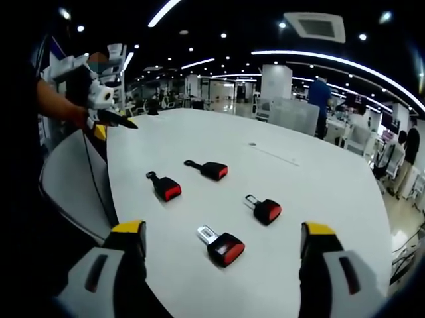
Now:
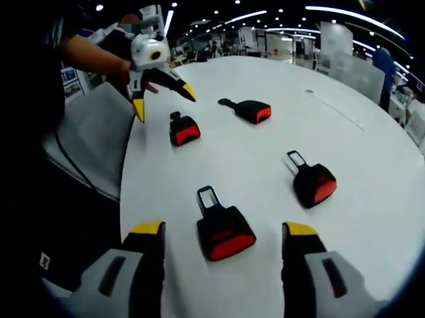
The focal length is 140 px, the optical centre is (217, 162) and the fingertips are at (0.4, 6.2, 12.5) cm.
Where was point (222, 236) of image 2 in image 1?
[225, 249]
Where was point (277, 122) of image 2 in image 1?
[232, 176]
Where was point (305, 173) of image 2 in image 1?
[260, 206]
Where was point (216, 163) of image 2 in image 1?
[199, 211]
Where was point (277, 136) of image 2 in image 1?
[234, 187]
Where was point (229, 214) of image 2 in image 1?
[225, 237]
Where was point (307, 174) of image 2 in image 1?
[261, 206]
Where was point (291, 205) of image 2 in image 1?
[256, 226]
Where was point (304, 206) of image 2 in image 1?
[264, 224]
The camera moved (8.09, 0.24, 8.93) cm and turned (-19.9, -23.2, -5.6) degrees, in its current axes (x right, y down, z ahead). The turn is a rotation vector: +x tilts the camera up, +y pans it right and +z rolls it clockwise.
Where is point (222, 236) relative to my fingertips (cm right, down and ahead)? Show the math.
Same point in image 1: (225, 249)
Lens distortion: noticeable, but triangulation still works here
Corrected for the turn = (225, 249) rotated by (19.9, 23.2, 5.6) degrees = (275, 199)
Shift in x = 275 - 222 = 53 px
Pixels from centre = 275 - 217 = 58 px
Depth = (focal length × move right - pixels from centre × move ahead) / shift = (140 × 8.09 - 58 × 8.93) / 53 = (1132.6 - 517.94) / 53 = 614.66 / 53 = 11.6 cm
Right of the camera ≈ 0.5 cm
Down from the camera ≈ 6.8 cm
Offset = (right, down, depth) - fingertips = (0.5, 6.8, 11.6) - (0.4, 6.2, 12.5) = (0.1, 0.6, -0.9) cm
Between the fingers? yes
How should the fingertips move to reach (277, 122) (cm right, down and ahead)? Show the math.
Same point in image 1: (232, 176)
Lens distortion: too large to triangulate
Depth ≈ 26.7 cm
Right of the camera ≈ 12.7 cm
Down from the camera ≈ -8.4 cm
Offset = (right, down, depth) - fingertips = (12.7, -8.4, 26.7) - (0.4, 6.2, 12.5) = (12.3, -14.6, 14.2) cm
Between the fingers? no
